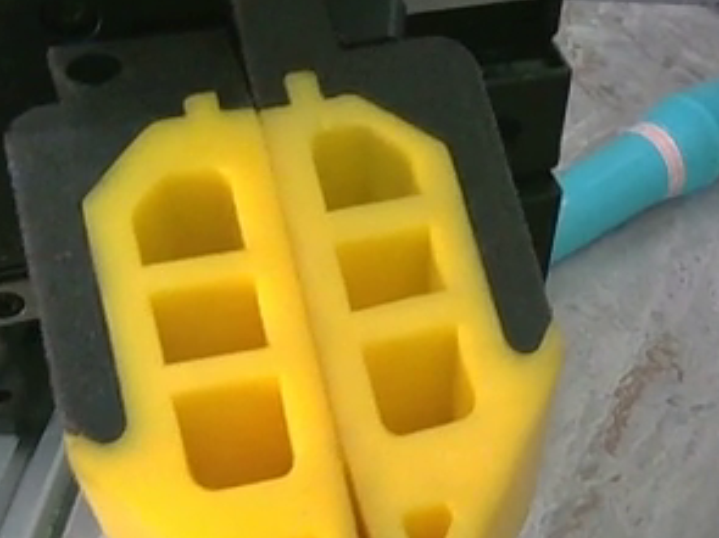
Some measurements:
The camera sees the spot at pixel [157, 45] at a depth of 120mm.
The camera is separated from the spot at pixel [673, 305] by 398mm.
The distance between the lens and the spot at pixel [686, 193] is 456mm.
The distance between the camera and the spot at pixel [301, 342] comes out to 97mm.
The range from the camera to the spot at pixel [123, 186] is 104mm.
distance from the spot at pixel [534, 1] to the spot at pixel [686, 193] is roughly 337mm
